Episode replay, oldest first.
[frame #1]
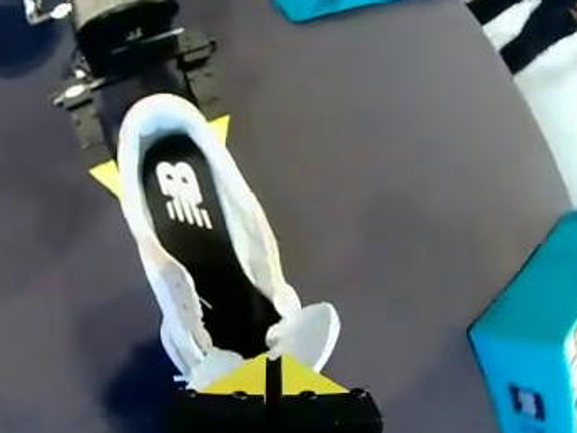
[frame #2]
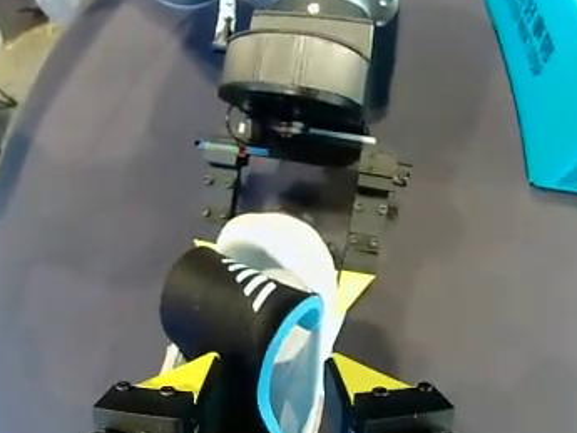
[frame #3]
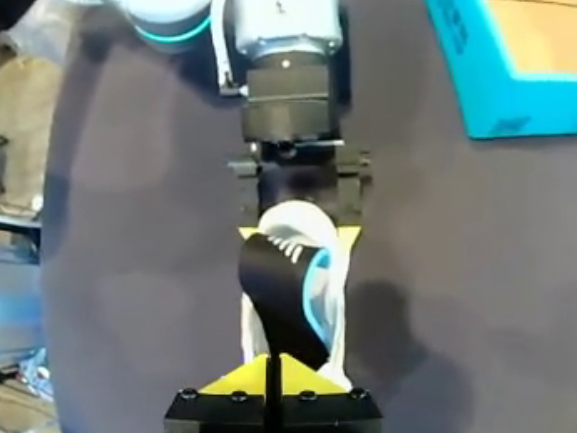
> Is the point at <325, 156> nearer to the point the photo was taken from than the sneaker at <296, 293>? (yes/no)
no
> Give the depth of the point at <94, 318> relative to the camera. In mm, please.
434 mm
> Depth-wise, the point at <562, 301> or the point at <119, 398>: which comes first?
the point at <562, 301>
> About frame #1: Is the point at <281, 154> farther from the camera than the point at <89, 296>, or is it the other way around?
the point at <281, 154>
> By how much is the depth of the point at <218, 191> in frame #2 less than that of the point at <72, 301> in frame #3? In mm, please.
228 mm
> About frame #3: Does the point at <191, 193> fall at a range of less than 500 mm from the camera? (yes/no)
yes
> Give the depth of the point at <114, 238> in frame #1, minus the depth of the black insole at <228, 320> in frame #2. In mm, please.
158 mm
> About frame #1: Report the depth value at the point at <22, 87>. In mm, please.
272 mm
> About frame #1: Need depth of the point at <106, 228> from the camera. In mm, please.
281 mm
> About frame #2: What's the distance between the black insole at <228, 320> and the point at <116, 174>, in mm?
266 mm
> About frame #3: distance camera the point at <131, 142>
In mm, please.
463 mm
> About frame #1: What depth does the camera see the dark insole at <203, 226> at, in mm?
264 mm
